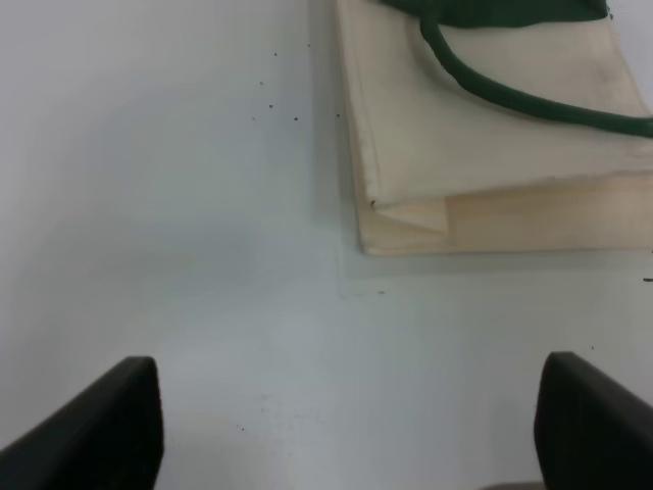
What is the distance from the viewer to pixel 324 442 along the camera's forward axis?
352 mm

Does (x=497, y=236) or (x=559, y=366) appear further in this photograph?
(x=497, y=236)

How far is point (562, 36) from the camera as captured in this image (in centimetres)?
51.4

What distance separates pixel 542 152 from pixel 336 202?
144 mm

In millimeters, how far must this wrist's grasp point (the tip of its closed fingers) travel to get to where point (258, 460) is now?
242

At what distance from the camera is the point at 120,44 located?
0.527 metres

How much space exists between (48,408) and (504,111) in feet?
1.169

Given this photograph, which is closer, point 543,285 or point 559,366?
point 559,366

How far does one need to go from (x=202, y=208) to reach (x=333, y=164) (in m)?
0.102

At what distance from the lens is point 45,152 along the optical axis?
458 mm

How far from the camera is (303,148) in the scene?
47.2cm

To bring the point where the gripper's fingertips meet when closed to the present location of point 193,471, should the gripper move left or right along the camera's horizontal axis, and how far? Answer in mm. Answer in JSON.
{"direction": "left", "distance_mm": 79}

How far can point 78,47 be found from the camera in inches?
20.54

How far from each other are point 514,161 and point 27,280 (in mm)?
325

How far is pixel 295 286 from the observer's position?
40.5cm

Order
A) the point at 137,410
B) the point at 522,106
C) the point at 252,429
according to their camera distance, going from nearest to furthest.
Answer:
the point at 137,410 → the point at 252,429 → the point at 522,106

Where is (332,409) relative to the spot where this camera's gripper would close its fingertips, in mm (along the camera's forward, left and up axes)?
(238, 3, -64)

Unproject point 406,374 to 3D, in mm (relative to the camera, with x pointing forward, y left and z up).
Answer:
(376, -45, -76)

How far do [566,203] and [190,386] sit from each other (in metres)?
0.282

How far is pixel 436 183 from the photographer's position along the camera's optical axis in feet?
1.280

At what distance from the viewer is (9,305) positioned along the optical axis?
0.391 m

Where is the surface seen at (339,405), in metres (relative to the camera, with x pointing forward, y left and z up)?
(0.363, -0.004, -0.092)

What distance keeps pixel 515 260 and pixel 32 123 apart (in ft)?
1.215

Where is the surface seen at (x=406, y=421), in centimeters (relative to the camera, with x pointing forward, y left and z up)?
(36.0, -4.3, -10.0)

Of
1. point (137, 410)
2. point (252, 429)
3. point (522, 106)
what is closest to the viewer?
point (137, 410)

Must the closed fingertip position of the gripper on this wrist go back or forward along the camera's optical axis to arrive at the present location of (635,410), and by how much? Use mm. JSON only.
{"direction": "back", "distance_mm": 26}
